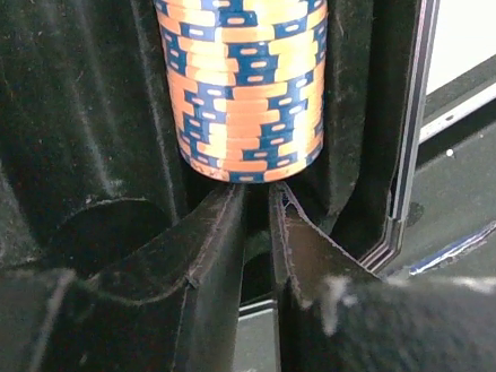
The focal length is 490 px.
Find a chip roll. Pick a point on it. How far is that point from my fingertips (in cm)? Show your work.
Where the fingertips would meet: at (256, 188), depth: about 14.9 cm
Chip roll: at (243, 25), depth: about 9.9 cm
Ahead = object depth - fingertip depth = 9.9 - 14.9 = -5.0 cm
Right of the fingertips: about -0.1 cm
Down from the fingertips: about -3.9 cm
Total distance = sqrt(ahead^2 + right^2 + down^2) = sqrt((-5.0)^2 + (-0.1)^2 + (-3.9)^2) = 6.3 cm
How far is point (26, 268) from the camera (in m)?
0.14
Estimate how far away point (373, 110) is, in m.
0.13
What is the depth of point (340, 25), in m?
0.12
